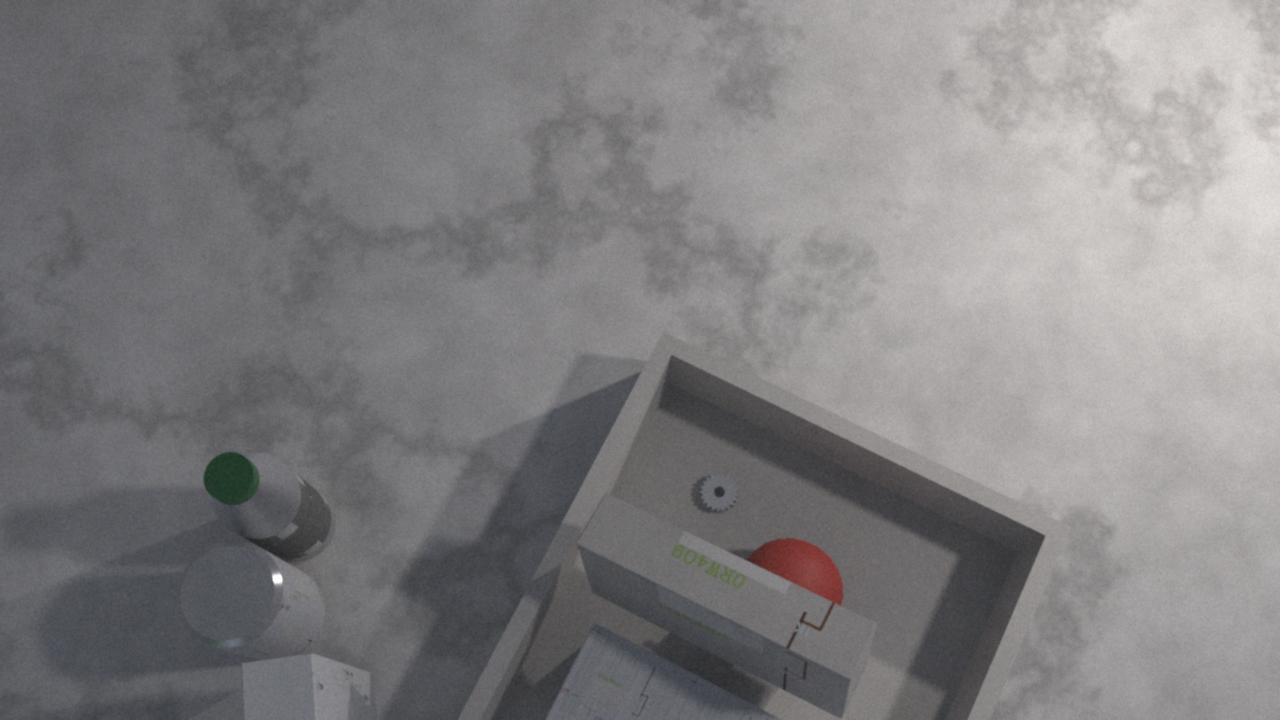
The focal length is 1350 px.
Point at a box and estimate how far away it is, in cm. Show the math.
Pixel: (726, 605)
Endpoints: (582, 532), (862, 672)
Apparent size = sqrt((862 - 582)^2 + (672 - 532)^2) = 313 px
True size: about 18.4 cm
Depth = focal length * true size / apparent size = 1350 * 18.4 / 313 = 79.4 cm
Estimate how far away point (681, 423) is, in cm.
98.4
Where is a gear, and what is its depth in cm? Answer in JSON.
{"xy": [714, 500], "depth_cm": 95.9}
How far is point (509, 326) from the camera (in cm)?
101.0
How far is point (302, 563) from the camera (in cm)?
96.0
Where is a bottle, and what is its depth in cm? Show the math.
Pixel: (269, 505)
Endpoints: (247, 539), (289, 468)
Apparent size = sqrt((289 - 247)^2 + (539 - 468)^2) = 82 px
True size: about 5.1 cm
Depth = focal length * true size / apparent size = 1350 * 5.1 / 82 = 84.0 cm
